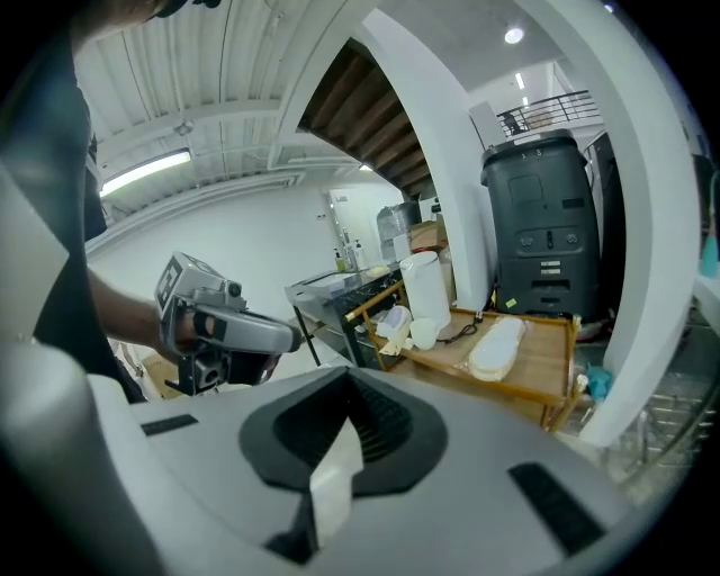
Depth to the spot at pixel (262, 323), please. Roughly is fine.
14 cm
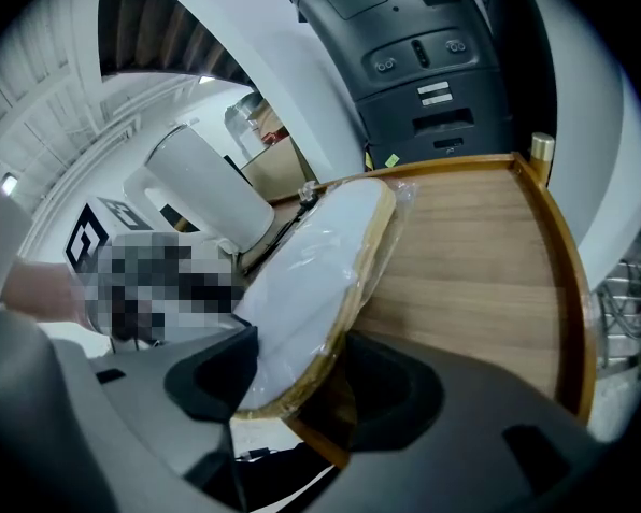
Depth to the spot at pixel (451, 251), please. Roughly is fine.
11 cm
